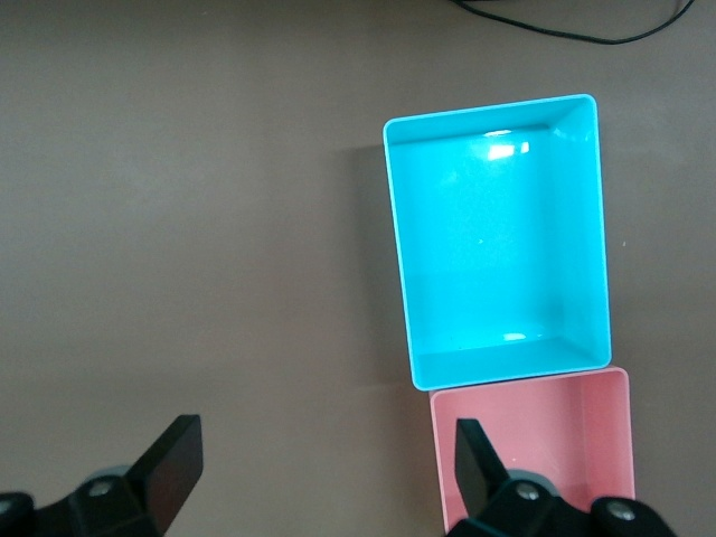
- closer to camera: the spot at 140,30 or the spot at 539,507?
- The spot at 539,507
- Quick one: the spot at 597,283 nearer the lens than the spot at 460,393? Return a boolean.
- True
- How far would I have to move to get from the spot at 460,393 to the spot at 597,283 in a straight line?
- 23.4 centimeters
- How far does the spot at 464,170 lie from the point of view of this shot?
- 57.9 centimeters
